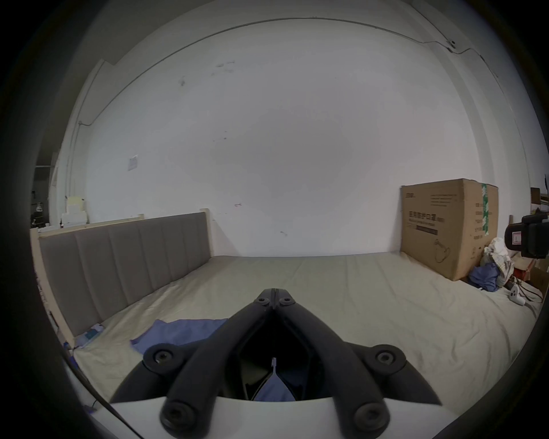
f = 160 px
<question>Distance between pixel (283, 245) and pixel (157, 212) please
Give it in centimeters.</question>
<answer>125.9 cm</answer>
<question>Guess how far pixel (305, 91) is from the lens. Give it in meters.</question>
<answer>1.023 m</answer>
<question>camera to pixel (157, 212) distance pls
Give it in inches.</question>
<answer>52.6 in</answer>
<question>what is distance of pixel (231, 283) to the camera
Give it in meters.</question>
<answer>0.760 m</answer>
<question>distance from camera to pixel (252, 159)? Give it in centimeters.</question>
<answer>115.3 cm</answer>
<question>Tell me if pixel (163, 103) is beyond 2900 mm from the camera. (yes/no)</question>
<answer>no</answer>
